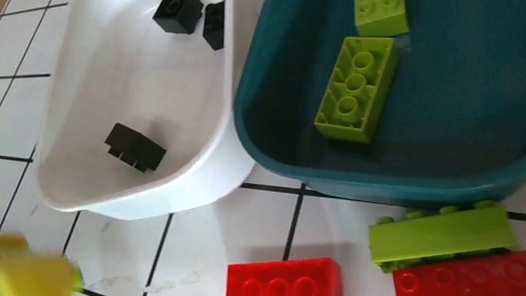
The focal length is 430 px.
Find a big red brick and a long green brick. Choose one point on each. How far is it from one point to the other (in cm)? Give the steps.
Big red brick: at (471, 294), depth ~ 19.5 cm
Long green brick: at (441, 235), depth ~ 19.9 cm
Offset in the image plane ~ 3.0 cm
Depth offset = 19.9 - 19.5 = 0.4 cm
Straight-line distance = sqrt(offset in the image plane**2 + depth offset**2) = sqrt(3.0**2 + 0.4**2) = 3.0 cm
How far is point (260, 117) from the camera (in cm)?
24.7
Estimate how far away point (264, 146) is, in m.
0.238
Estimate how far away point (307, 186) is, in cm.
27.6
